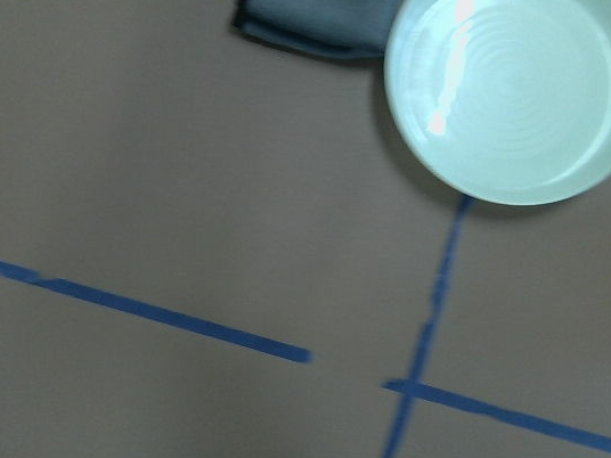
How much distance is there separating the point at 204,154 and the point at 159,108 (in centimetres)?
4.6

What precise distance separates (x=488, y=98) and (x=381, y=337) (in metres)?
0.191

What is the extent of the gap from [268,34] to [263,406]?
264 mm

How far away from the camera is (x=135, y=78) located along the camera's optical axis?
373 mm

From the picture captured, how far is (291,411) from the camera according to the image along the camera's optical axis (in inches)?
14.36

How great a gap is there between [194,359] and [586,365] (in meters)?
0.282

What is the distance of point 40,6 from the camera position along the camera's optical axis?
1.217 ft

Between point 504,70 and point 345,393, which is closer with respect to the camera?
point 345,393

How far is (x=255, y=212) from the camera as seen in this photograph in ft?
1.225

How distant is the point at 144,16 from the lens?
0.377 meters

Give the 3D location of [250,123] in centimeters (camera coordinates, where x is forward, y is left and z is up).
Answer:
(37.8, 4.0, 7.5)

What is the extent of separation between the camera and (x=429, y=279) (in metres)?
0.380

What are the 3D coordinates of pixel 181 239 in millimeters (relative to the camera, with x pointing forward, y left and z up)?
(367, 87, -8)

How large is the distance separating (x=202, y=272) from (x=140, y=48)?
0.545 ft

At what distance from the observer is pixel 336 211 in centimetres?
37.8

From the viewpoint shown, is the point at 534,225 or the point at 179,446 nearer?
the point at 179,446

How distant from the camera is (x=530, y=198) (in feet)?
1.260

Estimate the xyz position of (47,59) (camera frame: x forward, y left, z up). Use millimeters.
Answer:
(369, 182, 120)

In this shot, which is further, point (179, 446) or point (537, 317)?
point (537, 317)

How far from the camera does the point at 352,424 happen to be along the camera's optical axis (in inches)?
14.50

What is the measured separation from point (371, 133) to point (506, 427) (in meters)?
0.232
